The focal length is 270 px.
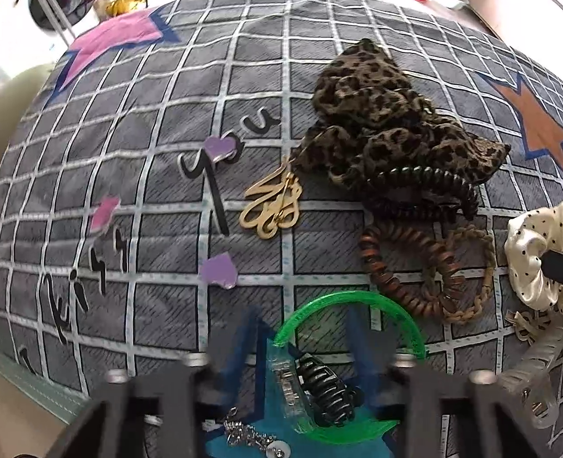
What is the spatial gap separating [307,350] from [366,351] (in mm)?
46

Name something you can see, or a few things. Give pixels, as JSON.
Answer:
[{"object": "green bangle", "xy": [351, 303]}]

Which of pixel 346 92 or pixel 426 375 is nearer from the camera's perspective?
pixel 426 375

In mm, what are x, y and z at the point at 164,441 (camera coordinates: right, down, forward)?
(-29, 49, 45)

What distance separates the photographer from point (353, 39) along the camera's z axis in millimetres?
190

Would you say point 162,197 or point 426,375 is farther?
point 162,197

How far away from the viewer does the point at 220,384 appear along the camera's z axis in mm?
70

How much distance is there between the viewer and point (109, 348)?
0.120 meters

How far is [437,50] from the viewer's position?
0.633 ft

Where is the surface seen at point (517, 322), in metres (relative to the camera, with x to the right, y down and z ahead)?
(0.149, 0.059, 0.116)

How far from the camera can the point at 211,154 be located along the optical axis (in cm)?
15.3

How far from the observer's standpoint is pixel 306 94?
16.6 centimetres

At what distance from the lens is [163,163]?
0.499 ft

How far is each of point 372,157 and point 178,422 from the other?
0.410 feet

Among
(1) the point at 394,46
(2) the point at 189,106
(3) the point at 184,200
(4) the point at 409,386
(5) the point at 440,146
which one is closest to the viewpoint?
(4) the point at 409,386

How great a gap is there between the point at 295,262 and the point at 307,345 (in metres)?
0.042

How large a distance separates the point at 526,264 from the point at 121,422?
20.6cm

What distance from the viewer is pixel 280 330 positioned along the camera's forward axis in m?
0.123
